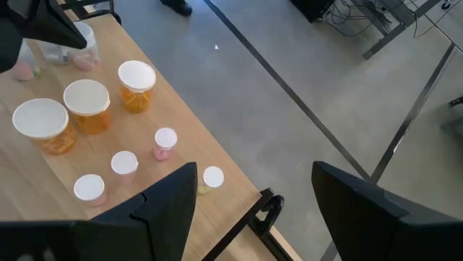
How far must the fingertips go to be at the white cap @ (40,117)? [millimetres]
Distance from the claw tips to the white cap @ (40,117) is estimated at 253mm.
